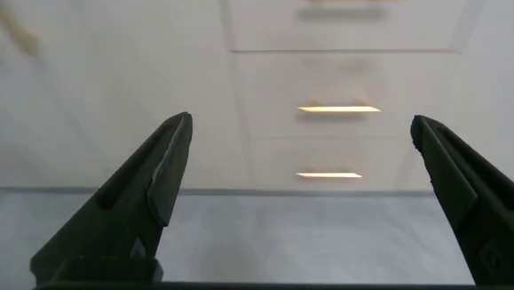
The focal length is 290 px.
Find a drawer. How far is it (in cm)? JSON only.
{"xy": [282, 21], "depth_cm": 48.1}
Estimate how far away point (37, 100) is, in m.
0.629
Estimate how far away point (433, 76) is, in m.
0.556
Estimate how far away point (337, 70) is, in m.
0.552
